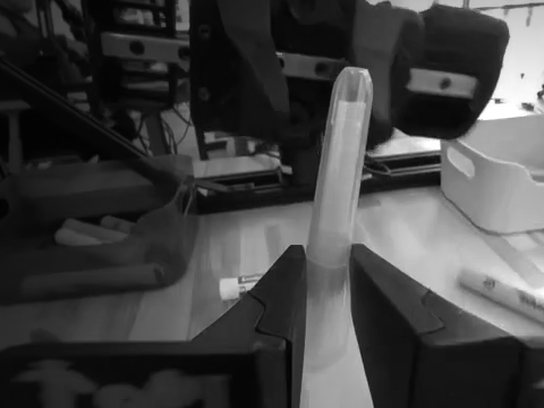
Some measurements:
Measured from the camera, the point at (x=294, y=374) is 7 cm away.
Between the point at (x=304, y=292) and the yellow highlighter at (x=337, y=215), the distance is 3 cm.
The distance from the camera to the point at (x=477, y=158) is 35 cm.
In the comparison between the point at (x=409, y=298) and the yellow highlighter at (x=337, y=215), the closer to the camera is the point at (x=409, y=298).
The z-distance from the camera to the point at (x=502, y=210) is 35 cm.
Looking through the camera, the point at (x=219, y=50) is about 15 cm away.
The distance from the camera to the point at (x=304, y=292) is 8 cm.
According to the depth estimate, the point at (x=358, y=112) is 9 cm from the camera.
